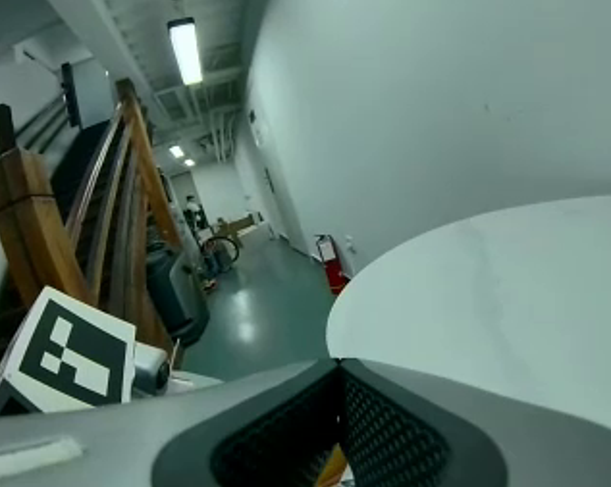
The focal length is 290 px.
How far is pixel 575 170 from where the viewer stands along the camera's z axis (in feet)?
1.393

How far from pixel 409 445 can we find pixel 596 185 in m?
0.635

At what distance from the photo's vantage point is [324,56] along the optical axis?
48.06 inches

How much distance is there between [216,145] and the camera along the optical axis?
4.045 m

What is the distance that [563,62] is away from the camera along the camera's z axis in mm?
357

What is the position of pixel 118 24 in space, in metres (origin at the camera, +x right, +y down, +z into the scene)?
(-1.555, -1.702, 1.804)

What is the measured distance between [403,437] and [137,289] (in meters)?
1.853

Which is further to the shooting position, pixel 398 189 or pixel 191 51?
pixel 191 51

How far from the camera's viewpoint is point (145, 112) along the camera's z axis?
126.58 inches

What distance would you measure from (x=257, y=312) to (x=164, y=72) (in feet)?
9.189

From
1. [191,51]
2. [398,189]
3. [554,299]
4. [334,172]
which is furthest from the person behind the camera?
[191,51]

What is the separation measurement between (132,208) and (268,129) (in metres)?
1.477

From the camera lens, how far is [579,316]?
7.38 inches

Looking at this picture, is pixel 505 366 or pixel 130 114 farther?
pixel 130 114

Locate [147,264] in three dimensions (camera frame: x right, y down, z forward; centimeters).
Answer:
(-115.0, 16.2, 203.7)

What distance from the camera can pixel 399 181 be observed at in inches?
42.07

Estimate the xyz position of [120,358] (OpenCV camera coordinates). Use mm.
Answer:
(-101, 63, 144)

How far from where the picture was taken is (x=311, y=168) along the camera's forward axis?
2018 mm

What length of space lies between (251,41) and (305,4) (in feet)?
4.607

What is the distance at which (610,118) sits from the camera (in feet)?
1.053

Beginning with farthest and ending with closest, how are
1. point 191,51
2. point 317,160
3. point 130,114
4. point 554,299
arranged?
point 130,114 → point 191,51 → point 317,160 → point 554,299

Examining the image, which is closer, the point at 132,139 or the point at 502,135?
the point at 502,135

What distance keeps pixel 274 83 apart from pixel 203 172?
2.586m
